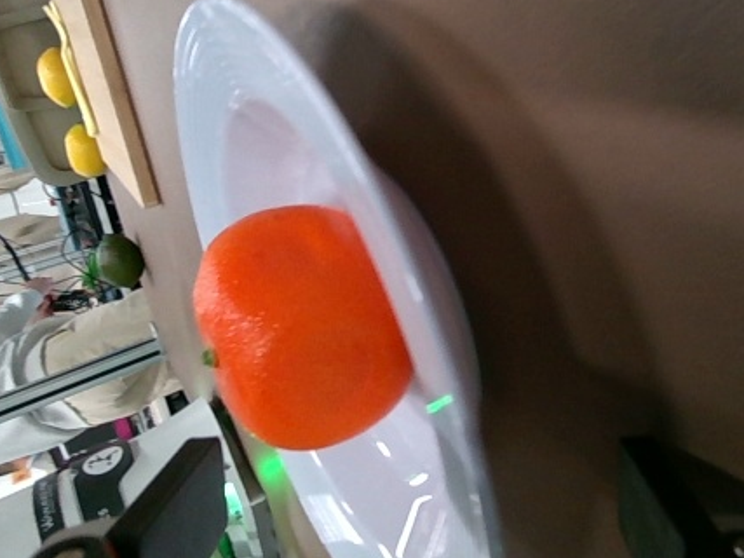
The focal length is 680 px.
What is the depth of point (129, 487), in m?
0.637
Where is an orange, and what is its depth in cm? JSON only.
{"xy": [302, 328], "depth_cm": 18.0}
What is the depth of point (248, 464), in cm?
68.2
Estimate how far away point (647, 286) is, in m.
0.126
